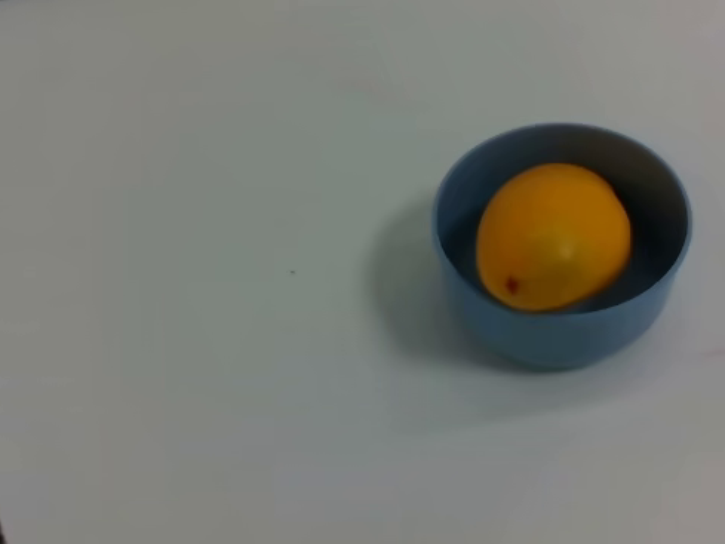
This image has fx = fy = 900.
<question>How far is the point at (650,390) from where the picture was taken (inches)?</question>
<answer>16.3 in</answer>
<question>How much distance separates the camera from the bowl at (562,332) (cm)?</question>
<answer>39.0 cm</answer>
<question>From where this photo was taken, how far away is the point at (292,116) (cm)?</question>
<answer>56.1 cm</answer>
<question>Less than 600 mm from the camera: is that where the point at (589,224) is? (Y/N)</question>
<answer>Y</answer>
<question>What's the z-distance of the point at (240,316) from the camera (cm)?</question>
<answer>46.5 cm</answer>
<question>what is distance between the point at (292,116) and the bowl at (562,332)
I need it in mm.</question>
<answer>247 mm</answer>
